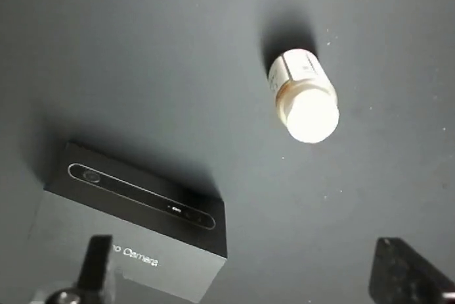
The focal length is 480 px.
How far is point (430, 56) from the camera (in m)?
0.461
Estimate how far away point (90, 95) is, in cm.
51.5
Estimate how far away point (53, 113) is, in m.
0.531
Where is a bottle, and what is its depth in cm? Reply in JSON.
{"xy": [301, 84], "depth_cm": 40.6}
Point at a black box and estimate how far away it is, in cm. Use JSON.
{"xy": [105, 198], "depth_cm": 50.1}
